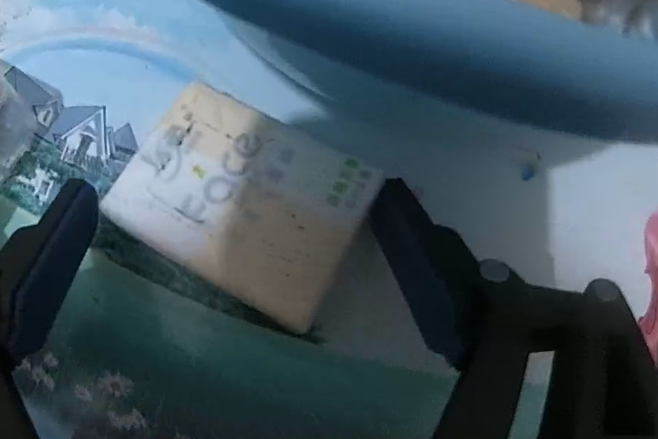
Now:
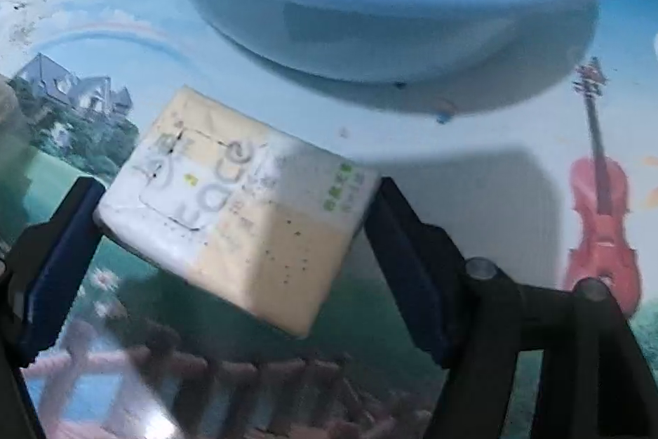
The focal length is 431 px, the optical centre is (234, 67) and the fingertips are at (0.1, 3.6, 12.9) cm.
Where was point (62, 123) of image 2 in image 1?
[44, 169]
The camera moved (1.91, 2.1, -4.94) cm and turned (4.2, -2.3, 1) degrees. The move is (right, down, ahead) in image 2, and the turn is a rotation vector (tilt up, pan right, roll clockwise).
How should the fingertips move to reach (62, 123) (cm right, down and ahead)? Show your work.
Match in image 1: (44, 169)
Lens distortion: noticeable, but triangulation still works here
With the camera's turn undone = (44, 169) rotated by (-4.2, 2.3, -1) degrees = (63, 204)
Shift in y = 204 − 123 = 81 px
Pixels from centre = 204 − 67 = 137 px
Depth = (focal length × move down − pixels from centre × move ahead) ÷ shift = (431 × 2.1 − 137 × (-4.94)) ÷ 81 = (905.1 − (-676.78)) ÷ 81 = 1581.88 ÷ 81 = 19.5 cm
Right of the camera ≈ -8.3 cm
Down from the camera ≈ 2.7 cm
From the fingertips = (right, down, depth) − fingertips = (-8.3, 2.7, 19.5) − (0.1, 3.6, 12.9) = (-8.4, -0.9, 6.6) cm
Between the fingers? no
